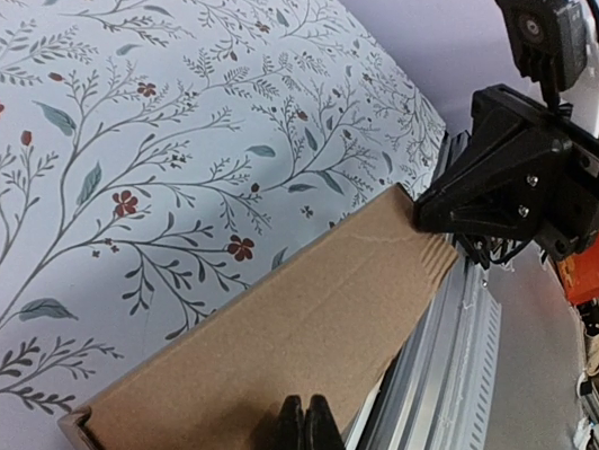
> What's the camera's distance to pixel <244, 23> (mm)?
341
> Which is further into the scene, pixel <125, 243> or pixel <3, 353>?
pixel <125, 243>
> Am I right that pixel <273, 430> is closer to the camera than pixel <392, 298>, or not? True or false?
True
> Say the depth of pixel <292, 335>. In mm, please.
111
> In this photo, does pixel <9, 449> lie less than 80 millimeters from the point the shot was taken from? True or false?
False
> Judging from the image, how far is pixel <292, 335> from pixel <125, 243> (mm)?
115
